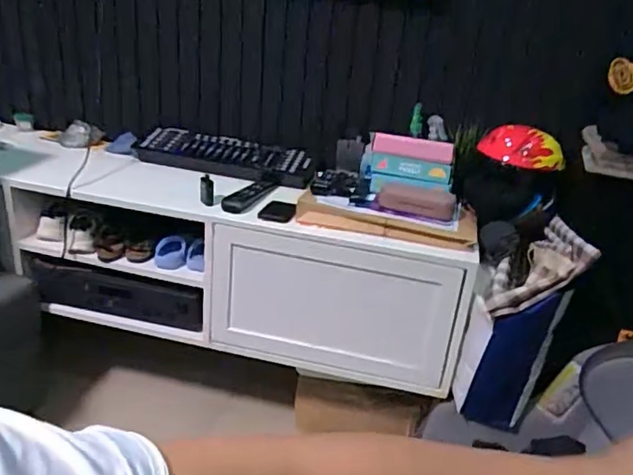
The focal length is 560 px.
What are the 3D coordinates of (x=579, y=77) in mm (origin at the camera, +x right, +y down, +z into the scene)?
(595, -361, 1235)

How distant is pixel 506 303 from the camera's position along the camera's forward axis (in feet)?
3.43

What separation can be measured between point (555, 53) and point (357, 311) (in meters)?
0.72

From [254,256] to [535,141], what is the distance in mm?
663

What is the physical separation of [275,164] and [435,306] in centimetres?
54.8

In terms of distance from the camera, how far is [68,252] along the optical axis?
1332 millimetres

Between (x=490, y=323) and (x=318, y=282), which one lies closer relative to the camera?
(x=490, y=323)

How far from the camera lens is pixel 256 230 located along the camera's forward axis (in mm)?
1214

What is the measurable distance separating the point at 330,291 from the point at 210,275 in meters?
0.28

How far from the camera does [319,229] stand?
47.16 inches

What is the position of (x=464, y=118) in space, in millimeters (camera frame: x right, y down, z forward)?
(360, -289, 1347)

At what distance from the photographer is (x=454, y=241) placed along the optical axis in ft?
3.78

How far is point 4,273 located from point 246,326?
2.004 feet

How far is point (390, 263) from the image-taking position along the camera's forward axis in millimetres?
1160

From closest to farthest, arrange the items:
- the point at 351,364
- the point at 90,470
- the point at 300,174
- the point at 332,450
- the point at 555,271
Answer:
1. the point at 90,470
2. the point at 332,450
3. the point at 555,271
4. the point at 351,364
5. the point at 300,174

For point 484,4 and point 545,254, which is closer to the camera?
point 545,254

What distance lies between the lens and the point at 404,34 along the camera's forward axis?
1.30 m

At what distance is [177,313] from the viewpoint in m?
1.37

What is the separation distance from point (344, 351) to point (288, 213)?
339mm

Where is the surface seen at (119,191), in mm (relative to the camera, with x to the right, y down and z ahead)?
(-446, -105, 1291)

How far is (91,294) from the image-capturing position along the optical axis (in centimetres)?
138.7

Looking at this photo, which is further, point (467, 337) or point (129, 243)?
point (129, 243)

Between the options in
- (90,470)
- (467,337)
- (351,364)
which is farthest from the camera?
(351,364)
